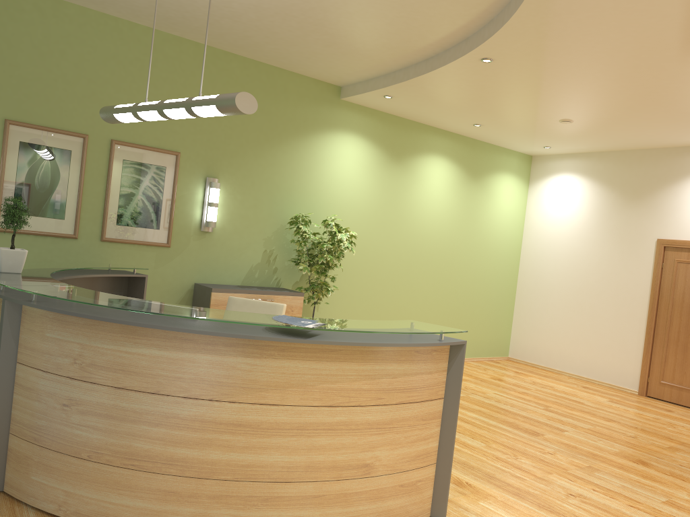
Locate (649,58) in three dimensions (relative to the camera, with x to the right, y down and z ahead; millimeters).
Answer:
(2482, -1630, 4874)

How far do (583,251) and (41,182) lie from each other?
7.19m

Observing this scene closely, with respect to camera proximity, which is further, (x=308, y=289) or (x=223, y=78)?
(x=308, y=289)

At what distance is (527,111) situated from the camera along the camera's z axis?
22.8 ft

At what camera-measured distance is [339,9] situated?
495cm

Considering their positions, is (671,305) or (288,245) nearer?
(288,245)

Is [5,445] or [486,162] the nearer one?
[5,445]

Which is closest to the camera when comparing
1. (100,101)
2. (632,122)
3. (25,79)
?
(25,79)

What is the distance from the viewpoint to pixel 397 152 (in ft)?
26.2

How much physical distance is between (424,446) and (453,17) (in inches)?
133

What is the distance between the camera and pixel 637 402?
757 centimetres

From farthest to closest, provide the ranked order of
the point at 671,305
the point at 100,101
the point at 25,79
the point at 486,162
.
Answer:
the point at 486,162 > the point at 671,305 > the point at 100,101 > the point at 25,79

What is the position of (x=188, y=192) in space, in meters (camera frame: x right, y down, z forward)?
(-1.66, -0.70, 6.33)

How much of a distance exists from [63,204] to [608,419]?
19.8 ft

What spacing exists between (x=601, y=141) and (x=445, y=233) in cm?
244

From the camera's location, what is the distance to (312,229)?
7301 millimetres

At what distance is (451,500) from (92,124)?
15.1 feet

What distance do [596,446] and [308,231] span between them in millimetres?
3628

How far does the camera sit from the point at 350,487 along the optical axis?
314 centimetres

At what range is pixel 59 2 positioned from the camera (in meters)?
5.45

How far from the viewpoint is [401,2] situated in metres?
4.68

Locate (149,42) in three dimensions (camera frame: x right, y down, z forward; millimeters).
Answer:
(-1952, -2153, 5958)

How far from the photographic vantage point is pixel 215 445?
2.93 meters
